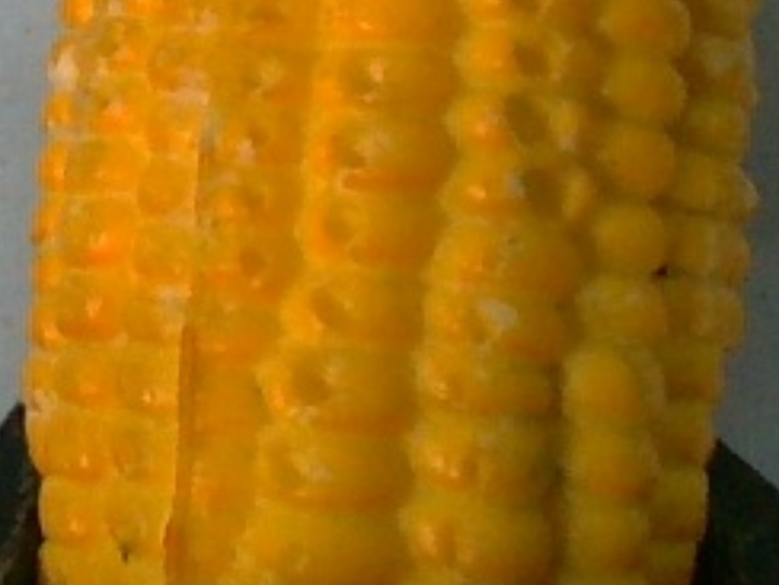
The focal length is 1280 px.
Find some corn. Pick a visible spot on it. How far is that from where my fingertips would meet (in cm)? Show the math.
Where the fingertips would meet: pixel (330, 406), depth ≈ 10.0 cm
Corn: pixel (391, 250), depth ≈ 6.9 cm
Ahead = object depth - fingertip depth = 6.9 - 10.0 = -3.1 cm
Right of the fingertips ≈ 0.1 cm
Down from the fingertips ≈ -1.5 cm
Total distance = sqrt(ahead^2 + right^2 + down^2) = sqrt((-3.1)^2 + 0.1^2 + (-1.5)^2) = 3.4 cm
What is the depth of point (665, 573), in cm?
7.2
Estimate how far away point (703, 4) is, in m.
0.08
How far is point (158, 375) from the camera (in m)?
0.07
